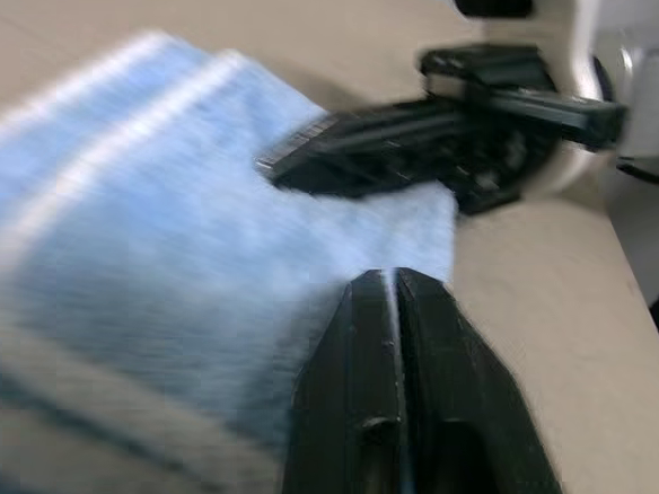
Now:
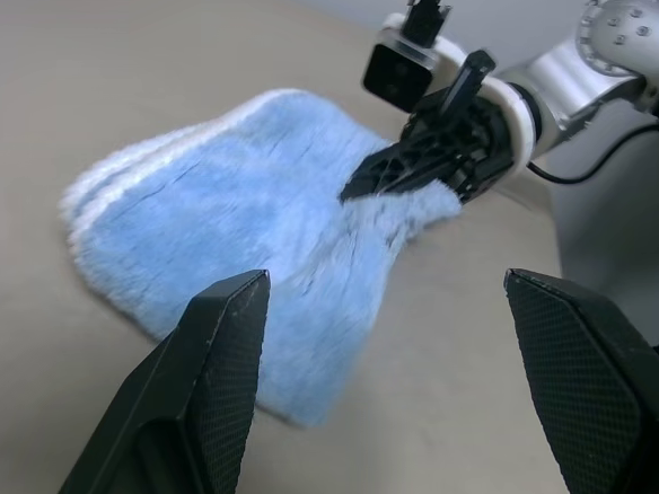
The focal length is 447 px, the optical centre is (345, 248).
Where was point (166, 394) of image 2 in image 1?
on the gripper
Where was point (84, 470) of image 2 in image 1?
on the gripper
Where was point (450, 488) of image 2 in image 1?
out of view
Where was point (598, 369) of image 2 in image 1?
on the gripper
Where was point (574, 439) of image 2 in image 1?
on the gripper
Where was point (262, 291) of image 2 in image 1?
on the gripper
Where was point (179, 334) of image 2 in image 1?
on the gripper
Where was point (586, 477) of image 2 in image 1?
on the gripper
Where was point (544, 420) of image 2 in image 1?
on the gripper
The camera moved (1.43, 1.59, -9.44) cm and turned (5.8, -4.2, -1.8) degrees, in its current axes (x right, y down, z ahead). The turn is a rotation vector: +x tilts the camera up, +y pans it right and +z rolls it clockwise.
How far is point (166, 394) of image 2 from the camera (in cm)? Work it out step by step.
In image 1: it moves with the camera, so can't triangulate
Depth ≈ 6.0 cm
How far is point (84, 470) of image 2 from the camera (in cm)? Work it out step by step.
In image 1: it moves with the camera, so can't triangulate
Depth ≈ 5.4 cm
